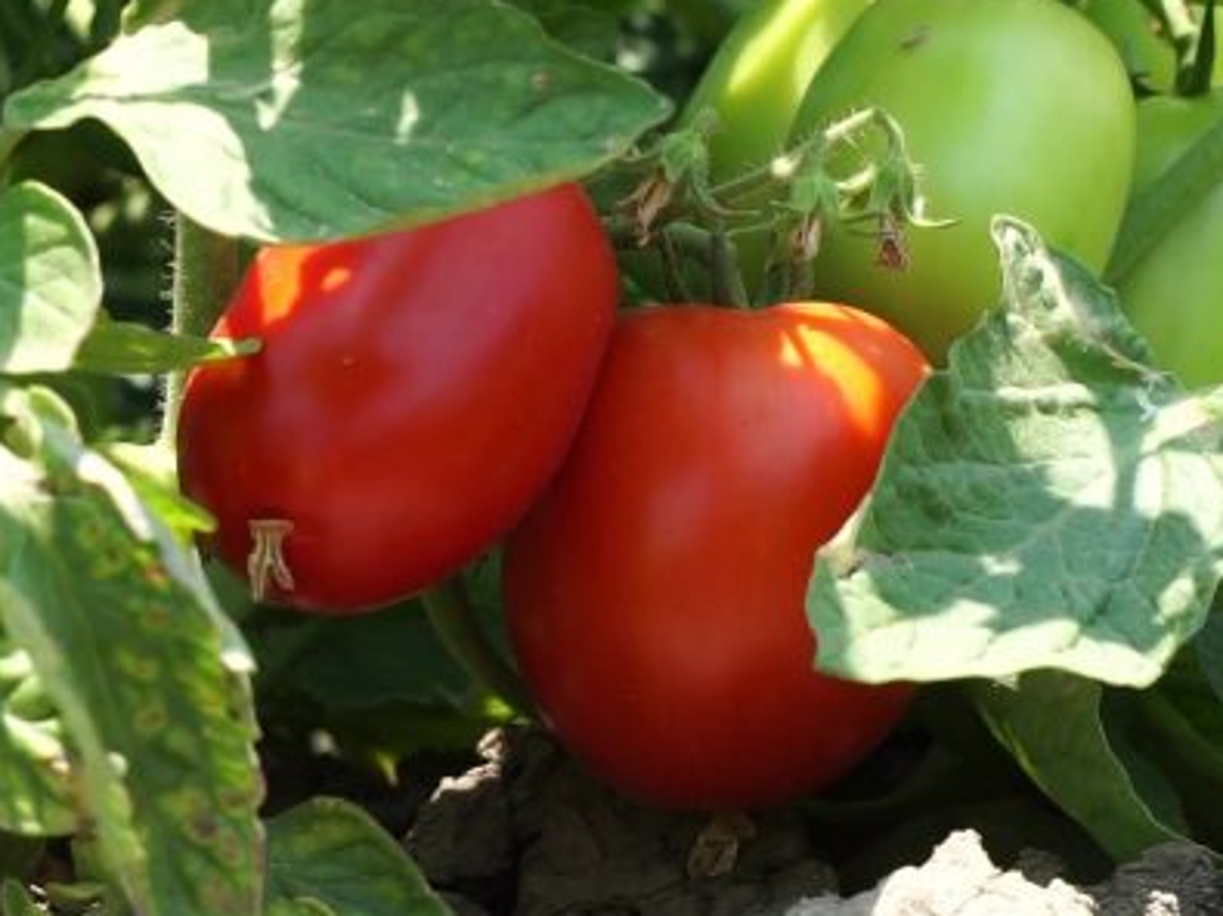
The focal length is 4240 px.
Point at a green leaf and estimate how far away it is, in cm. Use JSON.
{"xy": [1057, 499], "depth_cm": 59.1}
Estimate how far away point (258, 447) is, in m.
0.594
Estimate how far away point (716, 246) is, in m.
0.642
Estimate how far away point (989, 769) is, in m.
0.684
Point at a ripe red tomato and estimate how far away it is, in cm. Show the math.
Location: (710, 552)
Edge pixels: (648, 799), (766, 311)
Apparent size = √((766 - 648)² + (799 - 311)²) = 502 px
Real size ≈ 7.4 cm
Distance from the camera = focal length · real size / apparent size = 4240 · 7.4 / 502 = 62.5 cm
